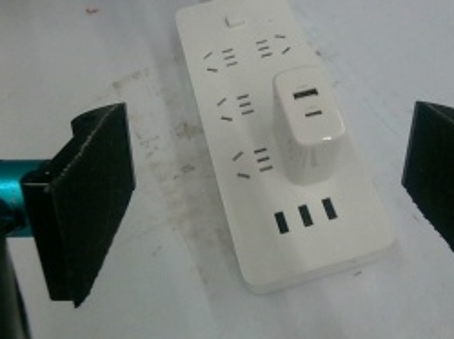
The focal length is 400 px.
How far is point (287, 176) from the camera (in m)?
0.232
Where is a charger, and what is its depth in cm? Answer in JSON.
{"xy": [304, 122], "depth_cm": 20.5}
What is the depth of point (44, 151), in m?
0.289
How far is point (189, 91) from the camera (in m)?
0.304
